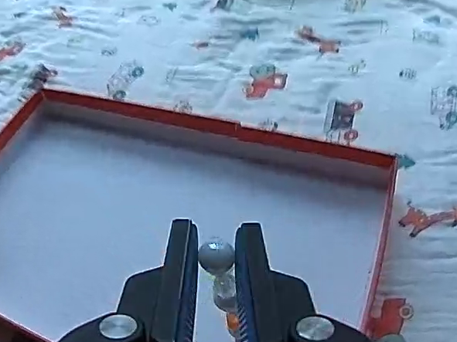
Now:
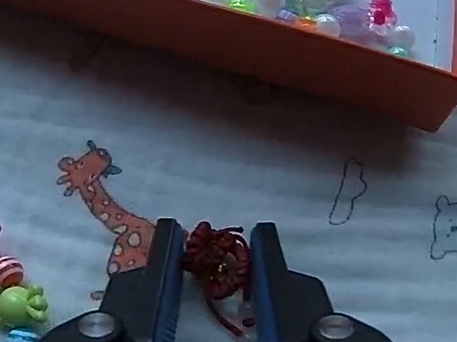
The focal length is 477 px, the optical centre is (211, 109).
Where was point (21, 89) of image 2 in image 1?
out of view
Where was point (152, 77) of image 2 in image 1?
out of view
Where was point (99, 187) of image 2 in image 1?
out of view
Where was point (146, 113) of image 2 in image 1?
out of view
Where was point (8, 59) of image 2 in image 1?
out of view
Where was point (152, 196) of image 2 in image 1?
out of view
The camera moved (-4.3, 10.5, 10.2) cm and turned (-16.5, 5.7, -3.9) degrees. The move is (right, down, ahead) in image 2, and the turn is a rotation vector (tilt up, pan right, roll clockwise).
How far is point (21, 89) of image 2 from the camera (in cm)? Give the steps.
In image 1: out of view, so can't triangulate
Depth: about 15.4 cm
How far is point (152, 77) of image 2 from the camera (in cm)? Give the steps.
In image 1: out of view, so can't triangulate
Depth: about 15.7 cm
